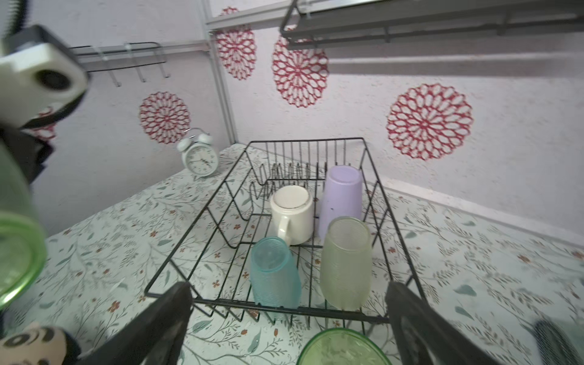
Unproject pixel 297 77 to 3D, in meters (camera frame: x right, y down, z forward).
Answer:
(0.022, -0.294, 0.638)

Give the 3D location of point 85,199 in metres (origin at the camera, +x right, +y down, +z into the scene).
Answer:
(-0.616, 0.060, 0.615)

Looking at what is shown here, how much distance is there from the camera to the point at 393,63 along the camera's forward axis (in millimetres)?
470

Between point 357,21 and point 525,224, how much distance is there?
0.531 metres

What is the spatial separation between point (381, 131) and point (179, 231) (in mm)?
574

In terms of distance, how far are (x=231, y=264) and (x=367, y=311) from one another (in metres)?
0.253

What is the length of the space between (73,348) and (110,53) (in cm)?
64.0

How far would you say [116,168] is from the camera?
2.148ft

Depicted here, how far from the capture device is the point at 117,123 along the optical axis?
0.630 meters

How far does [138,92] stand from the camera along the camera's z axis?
650 millimetres

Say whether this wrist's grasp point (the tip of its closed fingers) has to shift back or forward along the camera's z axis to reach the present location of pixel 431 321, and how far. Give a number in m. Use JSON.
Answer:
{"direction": "back", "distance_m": 0.026}

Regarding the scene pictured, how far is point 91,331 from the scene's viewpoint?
33.4 cm

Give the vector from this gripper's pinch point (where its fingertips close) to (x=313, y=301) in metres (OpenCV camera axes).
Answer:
(0.040, 0.144, 0.247)

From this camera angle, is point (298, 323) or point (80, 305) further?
point (80, 305)

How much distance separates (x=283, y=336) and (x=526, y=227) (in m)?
0.546

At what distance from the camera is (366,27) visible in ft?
1.167

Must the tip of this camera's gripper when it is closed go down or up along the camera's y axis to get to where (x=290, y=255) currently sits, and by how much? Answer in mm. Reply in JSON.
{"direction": "down", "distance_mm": 50}

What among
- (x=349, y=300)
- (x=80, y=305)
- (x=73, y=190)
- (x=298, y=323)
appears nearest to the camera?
(x=349, y=300)

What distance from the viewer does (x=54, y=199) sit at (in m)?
0.563

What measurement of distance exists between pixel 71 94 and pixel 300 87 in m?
0.553

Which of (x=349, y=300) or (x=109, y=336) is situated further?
(x=109, y=336)

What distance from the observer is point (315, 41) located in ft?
1.480

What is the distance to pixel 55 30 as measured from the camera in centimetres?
49.1

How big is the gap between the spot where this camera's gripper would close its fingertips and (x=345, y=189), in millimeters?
261

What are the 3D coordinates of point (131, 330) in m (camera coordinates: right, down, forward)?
(-0.051, 0.046, 0.065)

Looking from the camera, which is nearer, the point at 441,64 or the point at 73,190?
the point at 441,64

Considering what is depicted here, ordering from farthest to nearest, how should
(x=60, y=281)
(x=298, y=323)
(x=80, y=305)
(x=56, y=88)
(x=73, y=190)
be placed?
1. (x=73, y=190)
2. (x=60, y=281)
3. (x=80, y=305)
4. (x=298, y=323)
5. (x=56, y=88)
